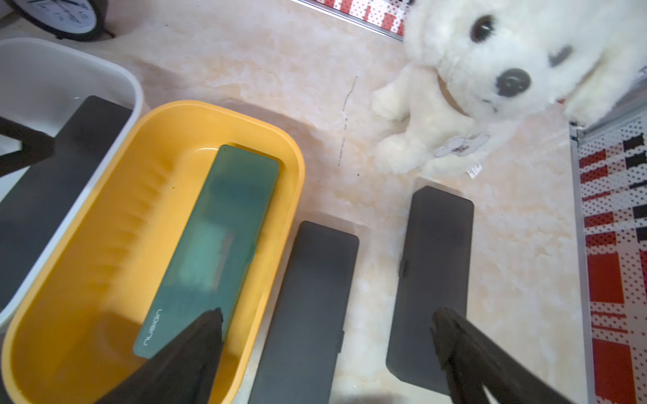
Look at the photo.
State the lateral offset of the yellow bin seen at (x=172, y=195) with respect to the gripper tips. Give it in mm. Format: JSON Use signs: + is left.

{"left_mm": 176}

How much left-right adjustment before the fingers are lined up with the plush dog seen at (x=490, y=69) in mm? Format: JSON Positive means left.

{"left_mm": -108}

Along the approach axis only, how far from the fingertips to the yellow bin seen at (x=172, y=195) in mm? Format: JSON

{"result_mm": 167}

